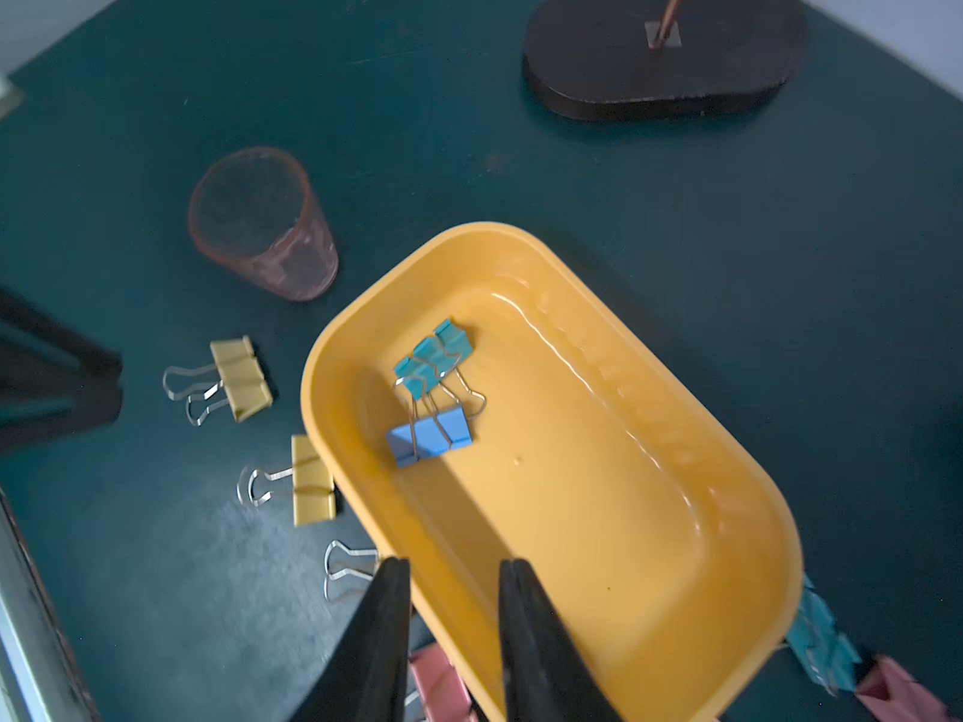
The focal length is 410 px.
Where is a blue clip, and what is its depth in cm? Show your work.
Location: (824, 650)
Edge pixels: (795, 655), (836, 629)
Apparent span = sqrt((836 - 795)^2 + (655 - 629)^2) = 49 px
True span ≈ 2.6 cm
Distance = focal length * true span / apparent span = 410 * 2.6 / 49 = 21.8 cm
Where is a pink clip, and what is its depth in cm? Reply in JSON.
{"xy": [892, 695], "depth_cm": 21.0}
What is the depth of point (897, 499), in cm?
24.4
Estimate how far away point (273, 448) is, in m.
0.283
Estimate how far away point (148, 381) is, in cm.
30.5
